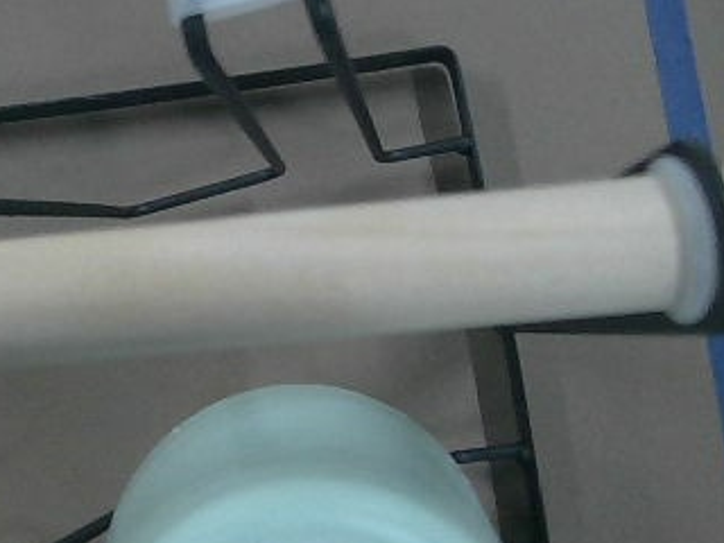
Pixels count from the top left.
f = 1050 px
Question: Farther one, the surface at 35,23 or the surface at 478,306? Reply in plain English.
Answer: Comparing the surface at 35,23 with the surface at 478,306, the object at greater depth is the surface at 35,23.

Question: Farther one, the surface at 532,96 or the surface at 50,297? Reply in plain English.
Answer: Comparing the surface at 532,96 with the surface at 50,297, the object at greater depth is the surface at 532,96.

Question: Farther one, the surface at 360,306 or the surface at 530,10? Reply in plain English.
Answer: Comparing the surface at 360,306 with the surface at 530,10, the object at greater depth is the surface at 530,10.

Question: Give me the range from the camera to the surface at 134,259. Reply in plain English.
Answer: The depth of the surface at 134,259 is 113mm.

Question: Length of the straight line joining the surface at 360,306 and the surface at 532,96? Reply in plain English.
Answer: The surface at 360,306 and the surface at 532,96 are 193mm apart.

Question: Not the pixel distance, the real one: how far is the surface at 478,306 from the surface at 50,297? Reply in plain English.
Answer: The vector from the surface at 478,306 to the surface at 50,297 has a length of 46mm.

